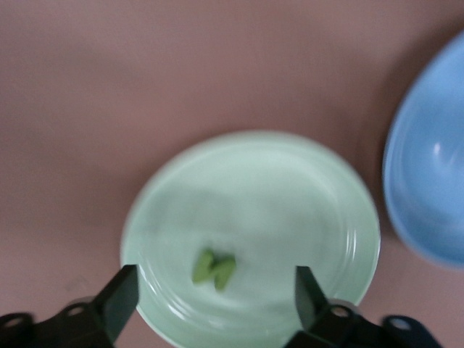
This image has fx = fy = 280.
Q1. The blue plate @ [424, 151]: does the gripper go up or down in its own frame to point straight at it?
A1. Up

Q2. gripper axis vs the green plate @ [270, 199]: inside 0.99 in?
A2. No

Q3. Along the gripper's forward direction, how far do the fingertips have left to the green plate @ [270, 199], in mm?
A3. Approximately 63 mm

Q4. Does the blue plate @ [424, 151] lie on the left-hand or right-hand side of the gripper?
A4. Right

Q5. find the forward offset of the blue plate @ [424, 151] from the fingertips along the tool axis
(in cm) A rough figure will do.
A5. Approximately 7 cm

